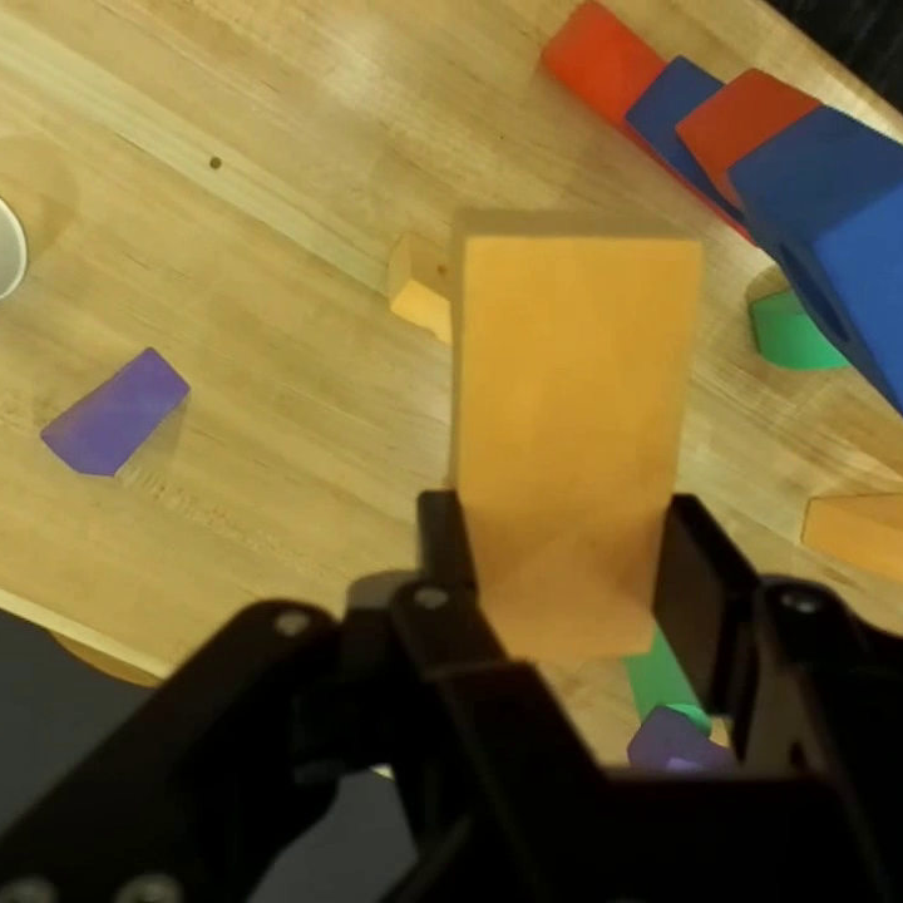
The range from the camera to the purple block located at (97,434) is 22.2 inches.
The estimated length of the purple block located at (97,434) is 3.5 inches.
Measured from the camera, the orange arch block located at (877,531) is 23.5 inches away.
The width across the purple block located at (97,434) works out to 1.7 inches.
